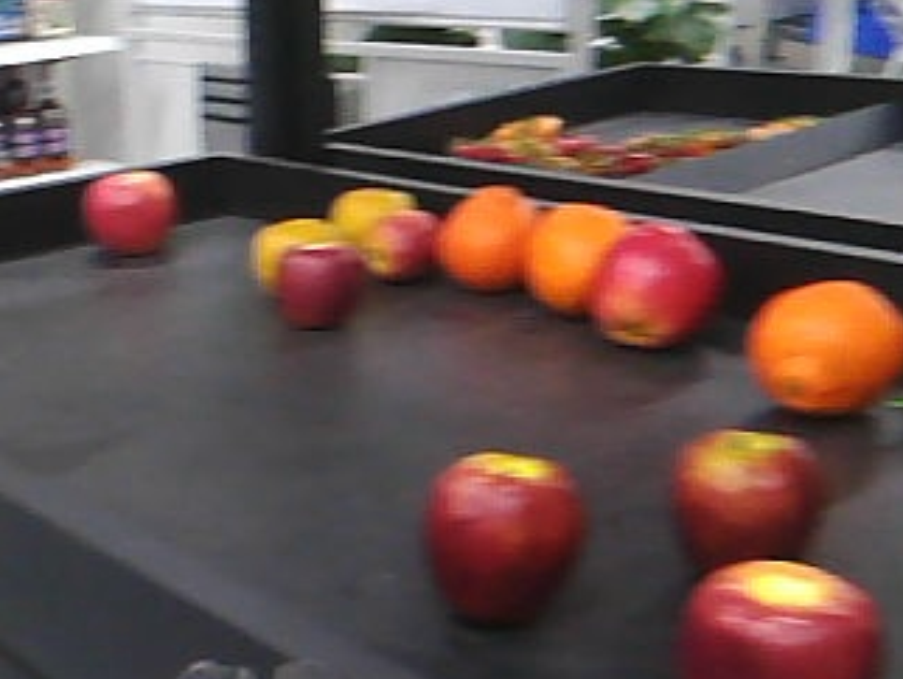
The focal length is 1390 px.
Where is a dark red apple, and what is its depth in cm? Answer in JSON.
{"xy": [127, 206], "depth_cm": 143.6}
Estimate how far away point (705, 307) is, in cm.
107.5
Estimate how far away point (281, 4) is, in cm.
156.9
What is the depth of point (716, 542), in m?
0.690
